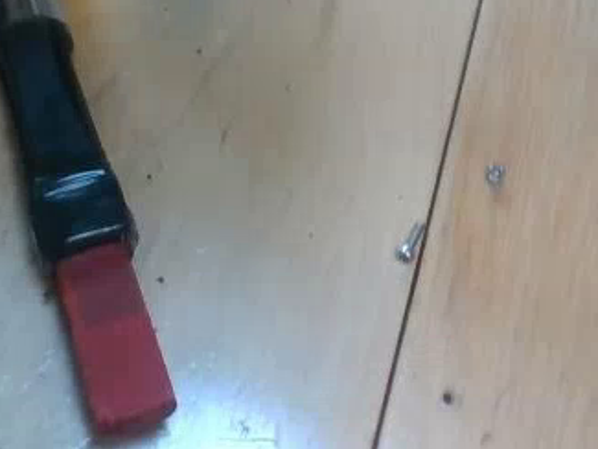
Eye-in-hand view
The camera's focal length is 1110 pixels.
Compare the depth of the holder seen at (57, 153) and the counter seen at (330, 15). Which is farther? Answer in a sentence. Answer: For the holder seen at (57, 153) versus the counter seen at (330, 15), the deeper object is the counter.
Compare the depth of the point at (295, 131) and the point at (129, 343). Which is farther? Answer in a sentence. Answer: For the point at (295, 131) versus the point at (129, 343), the deeper object is the point at (295, 131).
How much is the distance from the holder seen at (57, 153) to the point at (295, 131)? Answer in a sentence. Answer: The real-world distance between the holder seen at (57, 153) and the point at (295, 131) is approximately 77 millimetres.
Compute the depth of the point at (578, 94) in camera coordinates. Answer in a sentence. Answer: From the look of it, the point at (578, 94) is 358 millimetres from the camera.
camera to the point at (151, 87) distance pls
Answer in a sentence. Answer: From the look of it, the point at (151, 87) is 338 millimetres from the camera.
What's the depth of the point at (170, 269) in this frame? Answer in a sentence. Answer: Looking through the camera, the point at (170, 269) is about 319 millimetres away.
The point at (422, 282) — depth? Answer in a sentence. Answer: The distance between the camera and the point at (422, 282) comes out to 329 millimetres.
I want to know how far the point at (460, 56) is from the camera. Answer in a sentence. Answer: The point at (460, 56) appears at a camera distance of 357 millimetres.
